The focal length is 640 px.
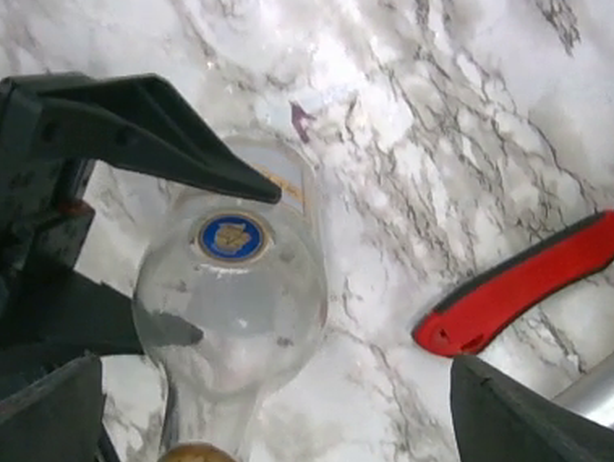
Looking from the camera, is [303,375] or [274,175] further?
[303,375]

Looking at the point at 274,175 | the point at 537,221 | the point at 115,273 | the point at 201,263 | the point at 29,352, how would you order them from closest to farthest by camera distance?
the point at 201,263 → the point at 29,352 → the point at 274,175 → the point at 537,221 → the point at 115,273

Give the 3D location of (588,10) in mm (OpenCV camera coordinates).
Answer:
(171, -133, 397)

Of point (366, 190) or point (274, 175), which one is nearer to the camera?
point (274, 175)

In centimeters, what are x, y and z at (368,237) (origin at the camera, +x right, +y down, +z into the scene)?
(4.0, 0.5, 41.3)

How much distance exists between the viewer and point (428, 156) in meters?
0.408

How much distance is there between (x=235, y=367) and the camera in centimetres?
23.0

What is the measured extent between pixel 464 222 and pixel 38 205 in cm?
25.5

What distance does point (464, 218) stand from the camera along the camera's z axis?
407 mm

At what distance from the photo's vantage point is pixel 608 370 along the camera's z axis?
24.8 cm

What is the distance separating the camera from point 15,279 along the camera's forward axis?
283 mm

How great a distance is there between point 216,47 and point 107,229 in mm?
139

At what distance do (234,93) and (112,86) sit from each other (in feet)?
0.543

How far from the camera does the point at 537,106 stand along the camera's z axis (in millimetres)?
401

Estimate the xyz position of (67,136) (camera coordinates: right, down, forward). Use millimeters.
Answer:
(-84, -33, 226)

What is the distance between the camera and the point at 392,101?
410 millimetres

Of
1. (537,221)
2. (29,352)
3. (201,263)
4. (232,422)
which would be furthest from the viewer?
(537,221)

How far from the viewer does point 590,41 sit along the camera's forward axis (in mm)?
398

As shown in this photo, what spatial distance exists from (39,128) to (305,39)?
0.236 metres

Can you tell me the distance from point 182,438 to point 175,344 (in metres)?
0.053

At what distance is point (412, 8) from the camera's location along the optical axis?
16.04 inches

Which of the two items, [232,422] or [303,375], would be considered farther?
[303,375]

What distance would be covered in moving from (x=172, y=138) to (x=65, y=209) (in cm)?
7.0
